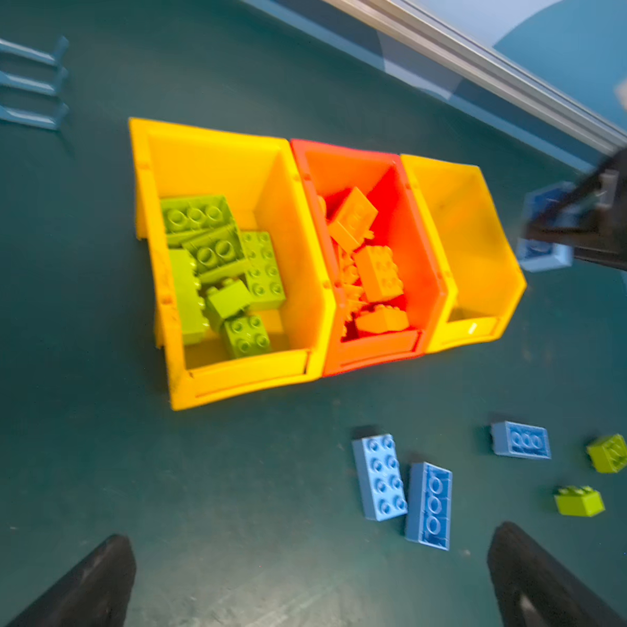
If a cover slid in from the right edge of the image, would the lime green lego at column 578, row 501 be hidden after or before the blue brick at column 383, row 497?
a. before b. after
a. before
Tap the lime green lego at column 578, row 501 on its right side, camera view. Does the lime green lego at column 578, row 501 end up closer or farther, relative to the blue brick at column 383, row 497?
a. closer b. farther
a. closer
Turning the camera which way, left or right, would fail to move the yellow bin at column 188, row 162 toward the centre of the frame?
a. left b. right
b. right
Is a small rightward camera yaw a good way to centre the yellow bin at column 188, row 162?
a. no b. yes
a. no
